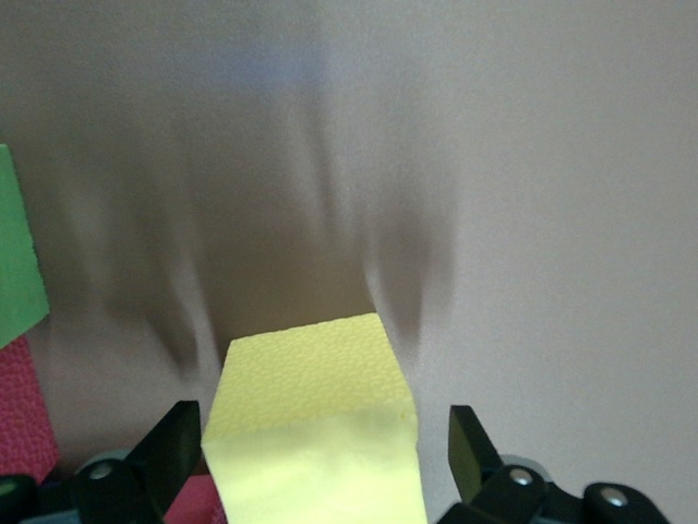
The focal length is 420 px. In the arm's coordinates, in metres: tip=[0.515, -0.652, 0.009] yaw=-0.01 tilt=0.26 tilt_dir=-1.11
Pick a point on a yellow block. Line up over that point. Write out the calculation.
Yellow block: pixel (309, 441)
Going straight down, the gripper lands at: (323, 400)
Error right in the image ≈ -0.006 m
Error up in the image ≈ 0.031 m (measured in the arm's xy plane; from this camera angle, the point appears below the landing spot)
Image right, in the arm's axes = (cos(yaw), sin(yaw)) = (cos(-0.01), sin(-0.01)) = (1.000, -0.010)
Image up, in the arm's axes = (-sin(yaw), cos(yaw)) = (0.010, 1.000)
Move = error right * image right + error up * image up = -0.006 * (1.000, -0.010) + 0.031 * (0.010, 1.000) = (-0.006, 0.031) m
New position = tip + move = (0.515, -0.652) + (-0.006, 0.031) = (0.509, -0.621) m
Length of the move = sqrt((-0.006)^2 + 0.031^2) = 0.032 m
Lined up already (within 0.02 m)? 0.032 >= 0.02, so no
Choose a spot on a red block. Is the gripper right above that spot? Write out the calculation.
Red block: pixel (27, 442)
Going straight down, the gripper lands at: (323, 400)
Error right in the image ≈ -0.112 m
Error up in the image ≈ 0.001 m
Image right, in the arm's axes = (cos(yaw), sin(yaw)) = (cos(-0.01), sin(-0.01)) = (1.000, -0.010)
Image up, in the arm's axes = (-sin(yaw), cos(yaw)) = (0.010, 1.000)
Move = error right * image right + error up * image up = -0.112 * (1.000, -0.010) + 0.001 * (0.010, 1.000) = (-0.112, 0.002) m
New position = tip + move = (0.515, -0.652) + (-0.112, 0.002) = (0.403, -0.650) m
Length of the move = sqrt((-0.112)^2 + 0.002^2) = 0.112 m
Lined up (within 0.02 m)? 0.112 >= 0.02, so no
